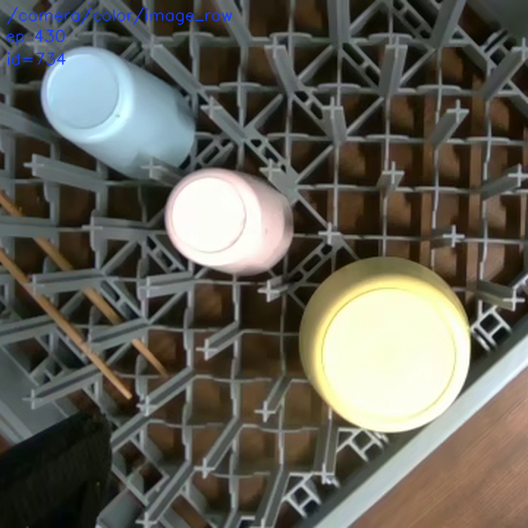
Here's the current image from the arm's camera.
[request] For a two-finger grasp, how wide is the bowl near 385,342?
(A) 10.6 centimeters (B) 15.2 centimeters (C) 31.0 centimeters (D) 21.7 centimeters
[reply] A
